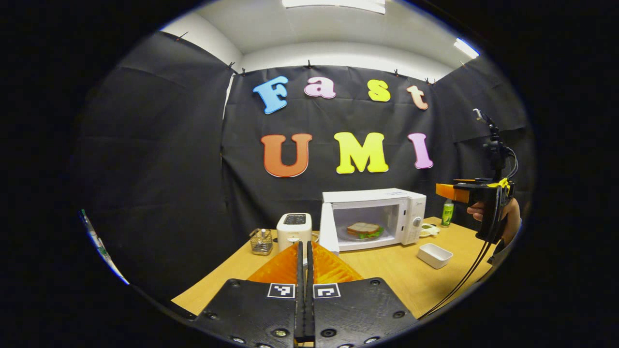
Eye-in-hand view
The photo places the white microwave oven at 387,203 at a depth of 48.0cm.
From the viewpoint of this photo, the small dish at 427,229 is 55.4cm away.
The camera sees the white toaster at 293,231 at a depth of 45.6cm.
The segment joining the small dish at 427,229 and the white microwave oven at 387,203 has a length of 38.2cm.
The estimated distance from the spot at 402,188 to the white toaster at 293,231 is 75.8cm.
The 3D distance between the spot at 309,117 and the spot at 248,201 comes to 71.0cm.
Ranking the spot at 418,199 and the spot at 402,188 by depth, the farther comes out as the spot at 402,188.
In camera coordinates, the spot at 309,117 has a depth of 91.3cm.
